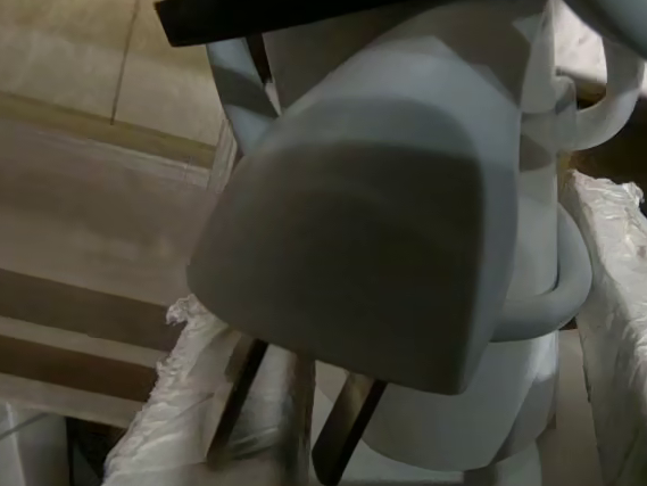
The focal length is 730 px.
Where along the depth axis is the spot at pixel (118, 343), counting from the camera, in metres?
Answer:
approximately 0.730 metres
What is the depth value of the spot at pixel (40, 388), in metres?
Answer:
approximately 0.635 metres
I need to know: is the spot at pixel (31, 360) over 1 metre from the camera?
Answer:
no
Quick one: depth of the spot at pixel (5, 430), in metres?
Answer:
approximately 0.868 metres
Of the spot at pixel (86, 392) and the spot at pixel (167, 199), which one is farther from the camera?
Answer:
the spot at pixel (167, 199)
Let me check the distance from the spot at pixel (40, 388) to the spot at pixel (5, 430). (in metres)
Answer:
approximately 0.280 metres
Report the depth value at the spot at pixel (11, 425). (in metres)
Answer:
approximately 0.866 metres
